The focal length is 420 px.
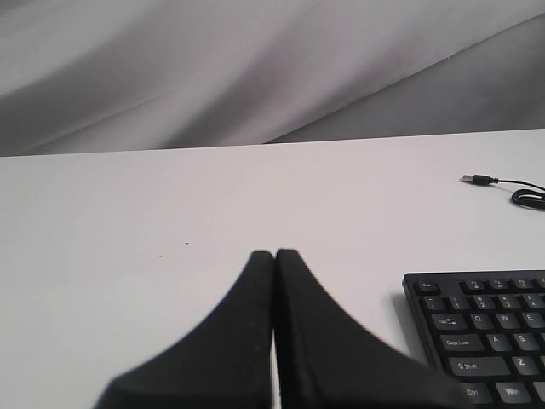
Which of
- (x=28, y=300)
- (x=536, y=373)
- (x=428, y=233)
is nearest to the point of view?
(x=536, y=373)

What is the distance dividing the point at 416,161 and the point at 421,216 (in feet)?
0.40

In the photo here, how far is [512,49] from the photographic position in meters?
0.77

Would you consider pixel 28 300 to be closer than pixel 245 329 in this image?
No

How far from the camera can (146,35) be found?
0.68m

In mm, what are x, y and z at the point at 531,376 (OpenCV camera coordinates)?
(177, 129, 287)

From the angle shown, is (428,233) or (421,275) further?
(428,233)

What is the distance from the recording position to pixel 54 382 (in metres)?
0.33

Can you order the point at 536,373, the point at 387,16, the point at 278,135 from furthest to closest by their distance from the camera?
the point at 278,135
the point at 387,16
the point at 536,373

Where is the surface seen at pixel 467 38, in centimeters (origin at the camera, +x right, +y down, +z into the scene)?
(34.7, -25.8, 74.5)

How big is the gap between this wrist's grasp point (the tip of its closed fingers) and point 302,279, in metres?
0.02

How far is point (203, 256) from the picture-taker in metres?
0.43

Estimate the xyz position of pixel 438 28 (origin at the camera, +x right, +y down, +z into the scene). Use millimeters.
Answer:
(288, -270, 729)

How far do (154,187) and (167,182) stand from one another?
0.71 inches

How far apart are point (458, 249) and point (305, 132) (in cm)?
47.0

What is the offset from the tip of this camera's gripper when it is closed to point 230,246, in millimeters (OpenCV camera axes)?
(-45, 33, 325)

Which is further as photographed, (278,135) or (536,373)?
(278,135)

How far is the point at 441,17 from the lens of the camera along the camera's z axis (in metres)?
0.72

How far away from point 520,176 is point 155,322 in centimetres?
46.7

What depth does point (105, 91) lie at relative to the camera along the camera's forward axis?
0.73 m

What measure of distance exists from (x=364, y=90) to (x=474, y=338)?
569 mm

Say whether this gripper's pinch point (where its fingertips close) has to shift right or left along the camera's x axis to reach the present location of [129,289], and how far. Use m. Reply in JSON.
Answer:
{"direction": "left", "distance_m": 0.135}

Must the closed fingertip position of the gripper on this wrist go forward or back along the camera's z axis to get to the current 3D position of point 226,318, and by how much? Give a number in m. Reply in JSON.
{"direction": "back", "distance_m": 0.040}

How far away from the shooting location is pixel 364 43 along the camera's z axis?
2.404 feet

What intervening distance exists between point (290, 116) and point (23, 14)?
18.20 inches

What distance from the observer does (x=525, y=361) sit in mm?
296

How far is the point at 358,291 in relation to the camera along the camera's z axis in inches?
15.11
